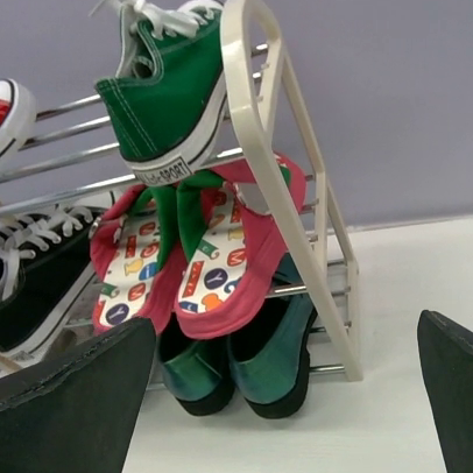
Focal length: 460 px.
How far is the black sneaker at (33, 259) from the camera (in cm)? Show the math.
Actual size: about 9.4 cm
Endpoints: (6, 243), (83, 290)
Size in pixels = sqrt((83 - 6)^2 + (290 - 243)^2) = 90 px
Depth = focal length * actual size / size in pixels = 460 * 9.4 / 90 = 48.0 cm
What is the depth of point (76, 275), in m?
0.520
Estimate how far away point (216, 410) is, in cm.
55.8
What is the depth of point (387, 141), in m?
0.634
